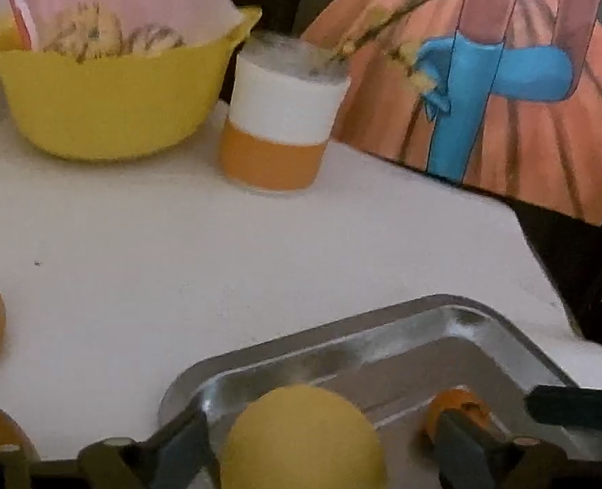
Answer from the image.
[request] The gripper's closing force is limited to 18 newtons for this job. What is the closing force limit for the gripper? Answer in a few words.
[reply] 18 newtons
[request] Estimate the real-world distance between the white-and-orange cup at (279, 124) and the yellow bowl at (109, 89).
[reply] roughly 11.7 centimeters
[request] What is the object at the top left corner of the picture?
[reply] It is a yellow bowl with something pink and some patterned items in it.
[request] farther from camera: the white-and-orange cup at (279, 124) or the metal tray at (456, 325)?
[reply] the white-and-orange cup
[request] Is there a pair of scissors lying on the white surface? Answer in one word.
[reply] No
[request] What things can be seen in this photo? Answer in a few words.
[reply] Yellow bowl, white-and-orange cup, metal tray, round yellow and orange items, gripper parts, patterned backdrop
